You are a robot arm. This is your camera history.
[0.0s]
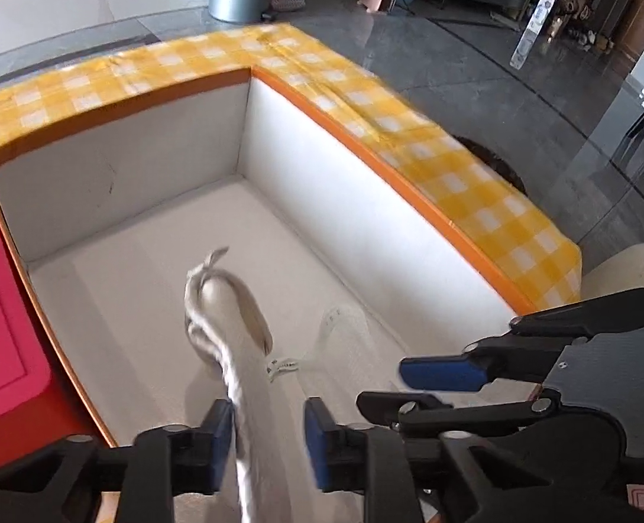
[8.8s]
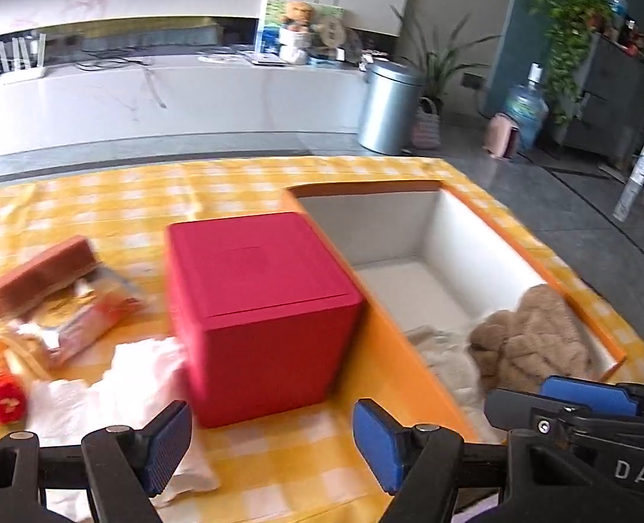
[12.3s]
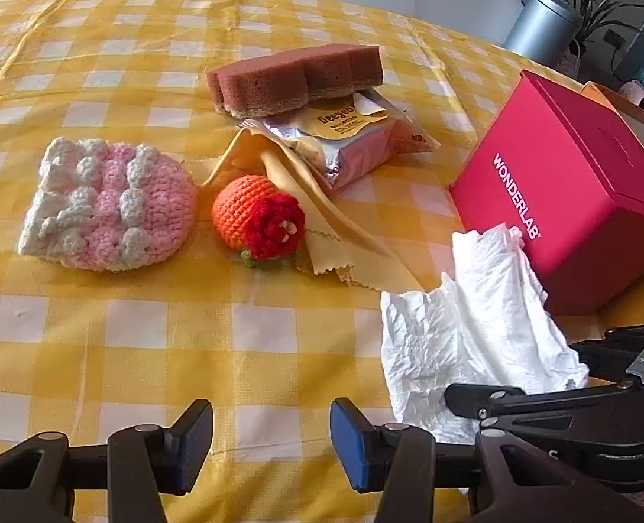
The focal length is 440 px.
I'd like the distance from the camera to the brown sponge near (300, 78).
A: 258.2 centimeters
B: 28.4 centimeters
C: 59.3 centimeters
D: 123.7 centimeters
B
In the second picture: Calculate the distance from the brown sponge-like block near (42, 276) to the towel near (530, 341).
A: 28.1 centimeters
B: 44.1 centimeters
B
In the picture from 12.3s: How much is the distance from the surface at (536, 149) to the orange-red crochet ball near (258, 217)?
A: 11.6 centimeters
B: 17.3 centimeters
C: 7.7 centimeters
B
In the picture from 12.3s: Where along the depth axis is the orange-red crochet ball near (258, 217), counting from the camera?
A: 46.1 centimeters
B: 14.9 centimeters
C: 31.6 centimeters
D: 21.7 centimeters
D
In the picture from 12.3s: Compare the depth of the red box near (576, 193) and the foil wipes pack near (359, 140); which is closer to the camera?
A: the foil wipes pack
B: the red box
B
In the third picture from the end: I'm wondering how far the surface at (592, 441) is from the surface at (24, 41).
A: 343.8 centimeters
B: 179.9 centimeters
B
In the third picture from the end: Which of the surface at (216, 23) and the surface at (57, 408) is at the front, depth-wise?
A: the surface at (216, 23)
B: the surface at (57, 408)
B
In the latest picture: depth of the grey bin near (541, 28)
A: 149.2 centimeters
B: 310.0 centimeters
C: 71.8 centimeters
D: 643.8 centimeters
A
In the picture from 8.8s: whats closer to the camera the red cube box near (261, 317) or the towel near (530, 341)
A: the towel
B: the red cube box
B
